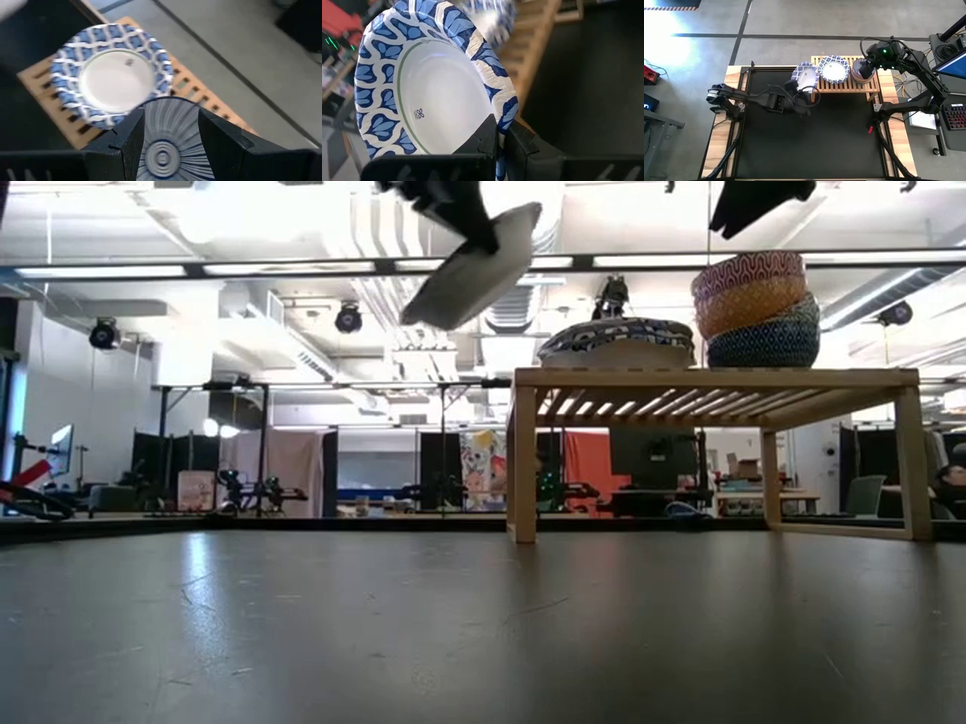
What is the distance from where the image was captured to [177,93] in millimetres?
323

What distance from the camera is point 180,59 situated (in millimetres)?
1654

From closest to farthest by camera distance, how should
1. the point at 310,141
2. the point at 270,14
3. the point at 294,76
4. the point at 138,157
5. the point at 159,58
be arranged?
the point at 138,157 < the point at 159,58 < the point at 310,141 < the point at 294,76 < the point at 270,14

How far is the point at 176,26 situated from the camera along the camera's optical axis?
1843 millimetres

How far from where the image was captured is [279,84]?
1712 millimetres

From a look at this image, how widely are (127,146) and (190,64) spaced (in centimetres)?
163.1

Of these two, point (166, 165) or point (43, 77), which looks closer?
point (166, 165)

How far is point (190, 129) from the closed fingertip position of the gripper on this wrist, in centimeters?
8.4

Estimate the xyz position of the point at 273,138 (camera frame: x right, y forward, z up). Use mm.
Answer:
(1007, 1436, -438)

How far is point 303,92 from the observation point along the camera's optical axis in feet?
5.624

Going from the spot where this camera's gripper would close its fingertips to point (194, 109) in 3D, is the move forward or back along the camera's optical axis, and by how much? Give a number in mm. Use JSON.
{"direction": "forward", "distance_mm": 71}

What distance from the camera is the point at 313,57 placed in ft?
6.479

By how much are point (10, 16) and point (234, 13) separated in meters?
2.267

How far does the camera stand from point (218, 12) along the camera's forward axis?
6.755 feet

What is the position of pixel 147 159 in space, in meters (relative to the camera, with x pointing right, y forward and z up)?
(-0.014, 0.183, -0.079)

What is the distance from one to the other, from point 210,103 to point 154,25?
65.30 inches

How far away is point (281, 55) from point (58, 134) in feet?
7.585

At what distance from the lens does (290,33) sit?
2.039m

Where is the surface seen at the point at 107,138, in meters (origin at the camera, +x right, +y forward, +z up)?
(-0.021, 0.066, -0.020)

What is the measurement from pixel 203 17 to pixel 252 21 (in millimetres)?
676

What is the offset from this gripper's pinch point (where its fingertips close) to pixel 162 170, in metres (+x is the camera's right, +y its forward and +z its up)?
(-0.009, 0.073, -0.072)

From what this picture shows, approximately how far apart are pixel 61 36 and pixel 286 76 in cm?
210.6

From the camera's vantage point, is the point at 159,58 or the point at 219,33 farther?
the point at 219,33

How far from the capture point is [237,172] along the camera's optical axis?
64 mm

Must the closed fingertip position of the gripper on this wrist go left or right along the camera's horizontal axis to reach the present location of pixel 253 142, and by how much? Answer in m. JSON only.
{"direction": "right", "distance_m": 0.025}

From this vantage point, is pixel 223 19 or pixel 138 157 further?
pixel 223 19

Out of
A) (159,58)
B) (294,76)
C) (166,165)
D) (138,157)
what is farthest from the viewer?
(294,76)
